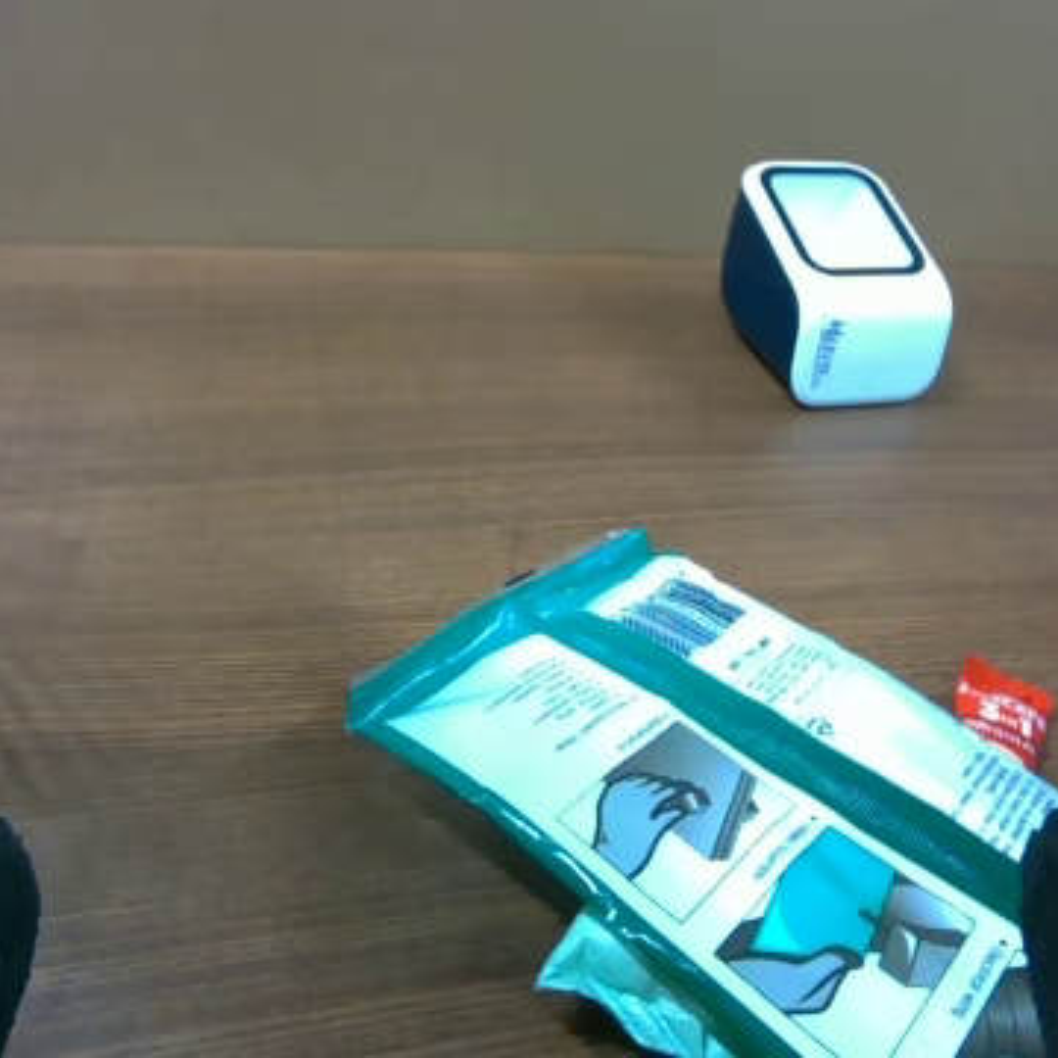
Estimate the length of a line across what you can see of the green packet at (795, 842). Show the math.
True span ≈ 17.1 cm
Edge pixels: (503, 593), (986, 1005)
Span in the image = √((986 - 503)² + (1005 - 593)²) = 635 px
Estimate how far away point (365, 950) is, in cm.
24.5
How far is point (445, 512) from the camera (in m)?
0.393
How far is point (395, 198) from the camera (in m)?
0.580
